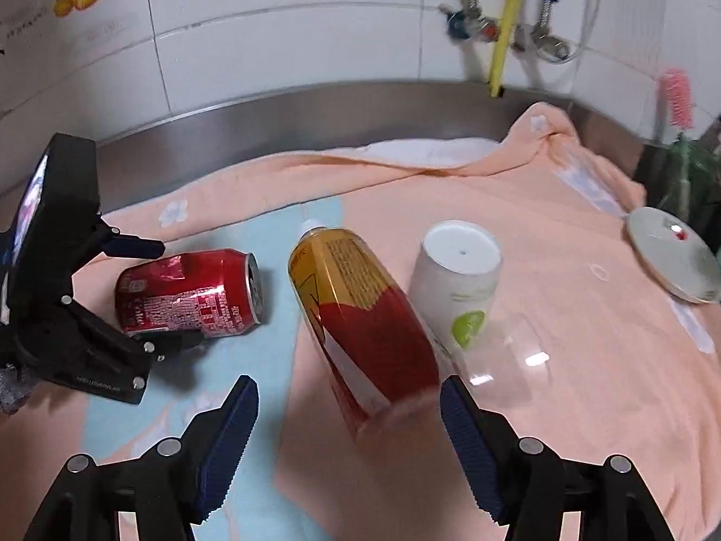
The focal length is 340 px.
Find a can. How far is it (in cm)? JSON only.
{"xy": [194, 293], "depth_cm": 21.5}
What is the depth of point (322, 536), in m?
0.16
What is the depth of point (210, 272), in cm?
21.9
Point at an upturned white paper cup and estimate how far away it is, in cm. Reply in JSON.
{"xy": [456, 285], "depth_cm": 18.5}
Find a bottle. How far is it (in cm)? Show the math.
Pixel: (365, 322)
Edge pixels: (316, 339), (409, 302)
Size in the image = sqrt((409 - 316)**2 + (339 - 302)**2) = 100 px
True size ~ 5.8 cm
Distance = focal length * true size / size in the image = 340 * 5.8 / 100 = 19.7 cm
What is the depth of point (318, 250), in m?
0.23
